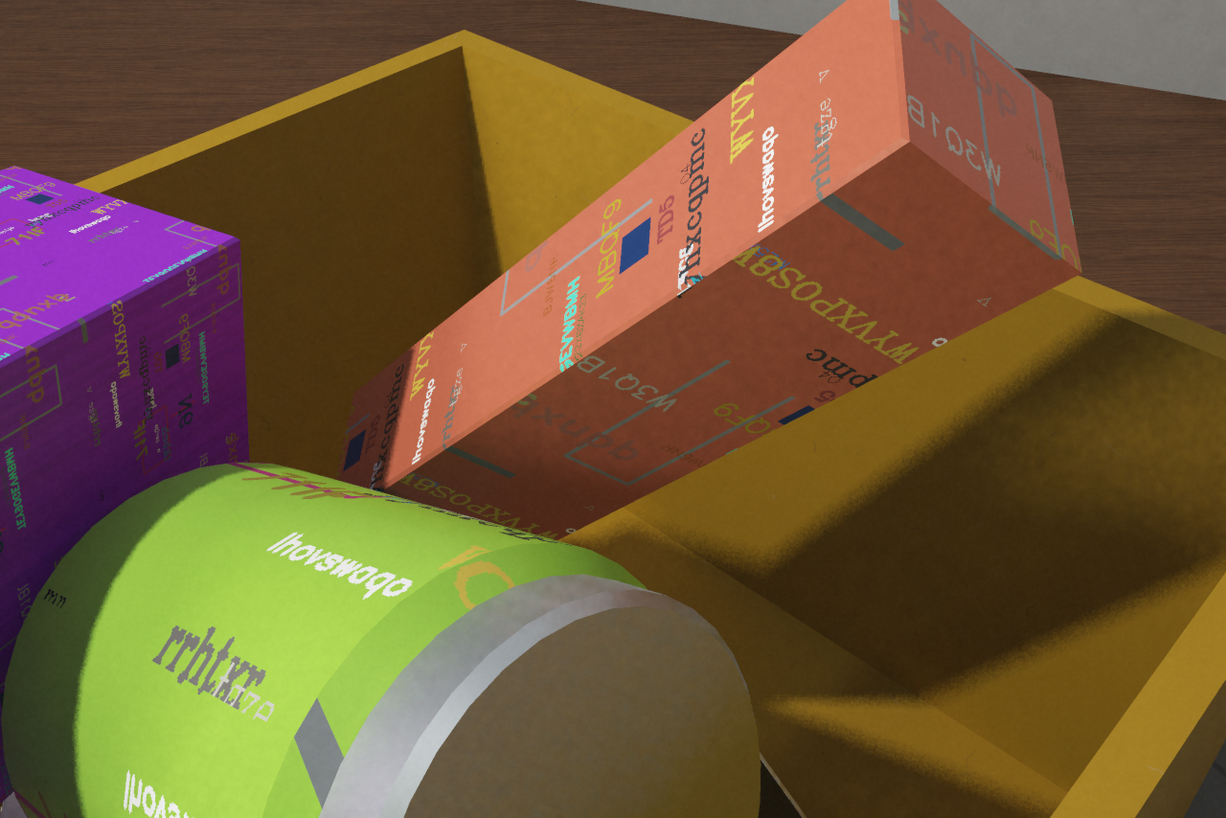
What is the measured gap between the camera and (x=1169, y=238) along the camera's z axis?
7.242ft

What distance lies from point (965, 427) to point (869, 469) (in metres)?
0.042

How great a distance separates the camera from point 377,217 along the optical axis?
412 millimetres

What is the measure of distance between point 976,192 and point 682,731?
9.3cm

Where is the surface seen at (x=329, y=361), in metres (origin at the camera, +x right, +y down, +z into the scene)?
(-0.099, -0.017, 0.425)

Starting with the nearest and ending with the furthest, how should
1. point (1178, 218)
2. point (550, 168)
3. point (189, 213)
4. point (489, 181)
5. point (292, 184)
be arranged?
point (189, 213) < point (292, 184) < point (550, 168) < point (489, 181) < point (1178, 218)

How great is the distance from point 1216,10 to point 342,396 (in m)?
2.638

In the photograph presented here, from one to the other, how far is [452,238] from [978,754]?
25.2cm

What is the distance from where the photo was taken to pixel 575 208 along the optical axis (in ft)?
1.335

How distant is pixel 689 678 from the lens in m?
0.189

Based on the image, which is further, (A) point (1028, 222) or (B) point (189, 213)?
(B) point (189, 213)

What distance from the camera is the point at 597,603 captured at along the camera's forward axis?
173mm

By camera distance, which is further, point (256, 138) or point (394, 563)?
point (256, 138)

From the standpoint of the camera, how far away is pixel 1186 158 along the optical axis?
244.0 cm

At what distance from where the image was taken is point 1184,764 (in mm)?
228

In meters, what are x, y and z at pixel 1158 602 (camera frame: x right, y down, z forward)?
(0.143, 0.051, 0.319)

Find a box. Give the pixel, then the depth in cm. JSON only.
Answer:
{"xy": [736, 279], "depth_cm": 20.2}

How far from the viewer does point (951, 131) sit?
0.603 ft
